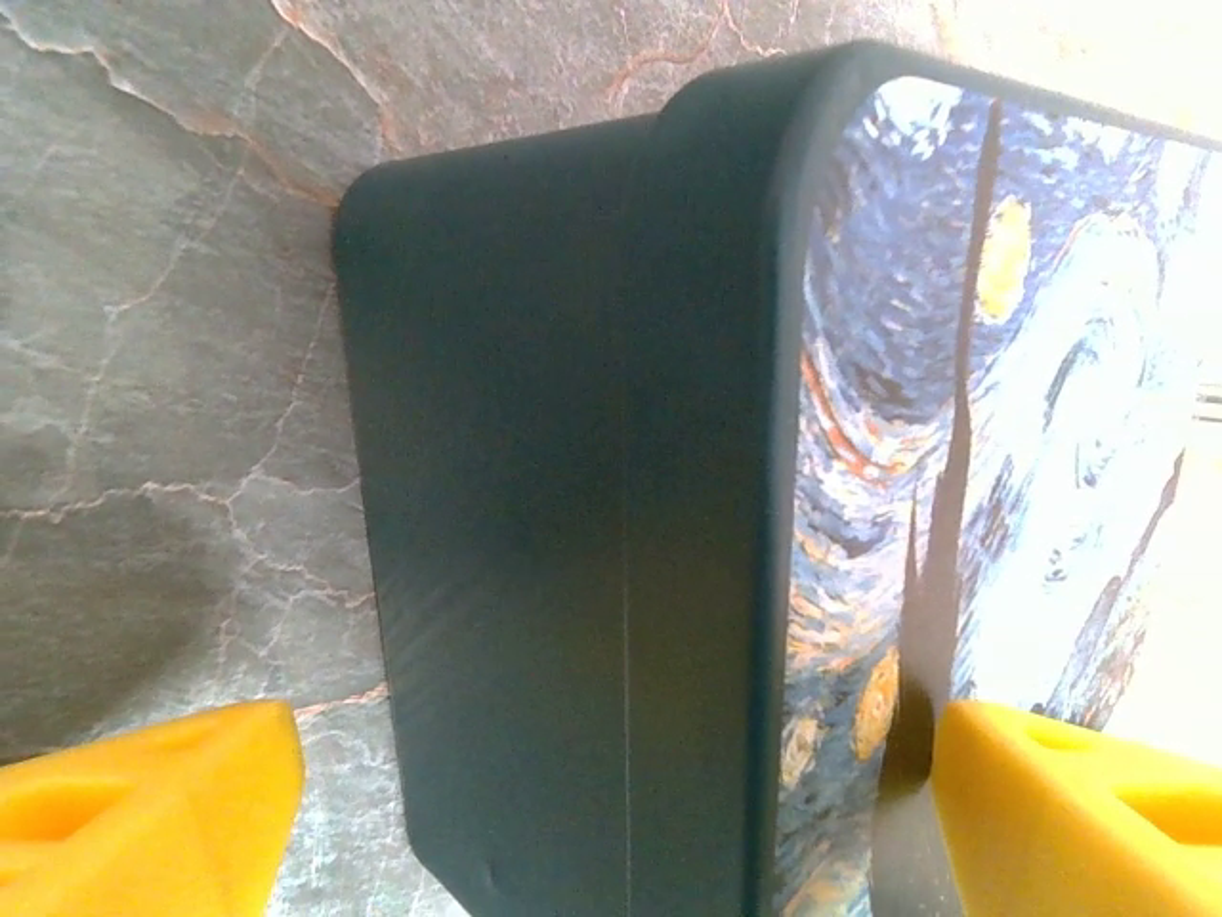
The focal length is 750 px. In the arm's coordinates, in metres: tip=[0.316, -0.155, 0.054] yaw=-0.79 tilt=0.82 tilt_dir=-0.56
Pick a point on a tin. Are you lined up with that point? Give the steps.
Tin: pixel (516, 516)
Where the gripper would land, going straight down: (611, 738)
Offset right in the picture: about -0.010 m
Offset up in the picture: about 0.031 m
Picture right, in the arm's axes = (cos(yaw), sin(yaw)) = (cos(-0.79), sin(-0.79)) = (0.704, -0.710)
Picture up, in the arm's axes = (-sin(yaw), cos(yaw)) = (0.710, 0.704)
Move = offset right * picture right + offset up * picture up = -0.010 * (0.704, -0.710) + 0.031 * (0.710, 0.704) = (0.015, 0.029) m
Goal = tip + move = (0.316, -0.155) + (0.015, 0.029) = (0.331, -0.126) m
Length of the move = sqrt(0.015^2 + 0.029^2) = 0.033 m
Lined up (within 0.02 m)? 0.033 >= 0.02, so no
